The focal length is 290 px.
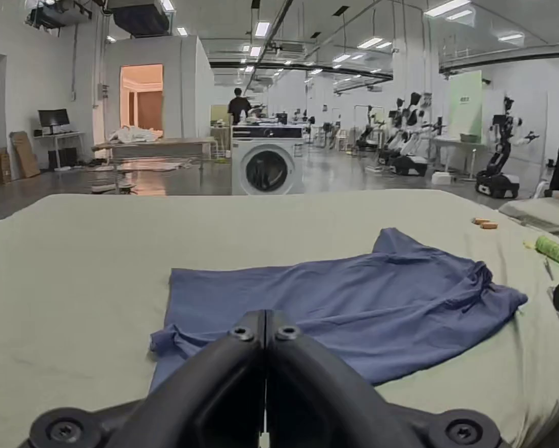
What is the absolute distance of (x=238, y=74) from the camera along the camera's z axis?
780.9 centimetres

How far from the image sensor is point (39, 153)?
4455 millimetres

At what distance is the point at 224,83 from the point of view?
7843 mm

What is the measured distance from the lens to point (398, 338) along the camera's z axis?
0.425 m

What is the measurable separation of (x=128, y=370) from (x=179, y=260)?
0.342 metres

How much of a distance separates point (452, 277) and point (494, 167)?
171.66 inches

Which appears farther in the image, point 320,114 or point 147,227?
point 320,114

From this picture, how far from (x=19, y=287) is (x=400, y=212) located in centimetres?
119.6

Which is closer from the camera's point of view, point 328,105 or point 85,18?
point 85,18

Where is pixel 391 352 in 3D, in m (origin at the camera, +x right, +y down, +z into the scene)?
(0.170, 0.198, 0.397)

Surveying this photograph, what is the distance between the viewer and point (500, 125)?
138.20 inches

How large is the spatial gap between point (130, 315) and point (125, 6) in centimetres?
643.4

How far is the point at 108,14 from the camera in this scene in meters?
4.484

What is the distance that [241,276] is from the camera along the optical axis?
59.3 cm

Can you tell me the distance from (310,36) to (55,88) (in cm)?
777.7

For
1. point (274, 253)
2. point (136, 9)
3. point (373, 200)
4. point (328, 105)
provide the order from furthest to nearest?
point (328, 105) > point (136, 9) > point (373, 200) > point (274, 253)

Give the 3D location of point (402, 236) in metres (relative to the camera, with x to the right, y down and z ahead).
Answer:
(0.330, 0.040, 0.732)

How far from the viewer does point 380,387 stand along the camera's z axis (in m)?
0.341

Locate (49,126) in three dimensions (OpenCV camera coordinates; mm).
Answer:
(-4607, -1814, 4303)

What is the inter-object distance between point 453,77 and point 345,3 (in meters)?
5.045

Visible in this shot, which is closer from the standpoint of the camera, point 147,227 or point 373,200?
point 147,227

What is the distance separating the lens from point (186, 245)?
2.399ft

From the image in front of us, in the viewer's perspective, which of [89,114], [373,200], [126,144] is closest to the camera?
[373,200]
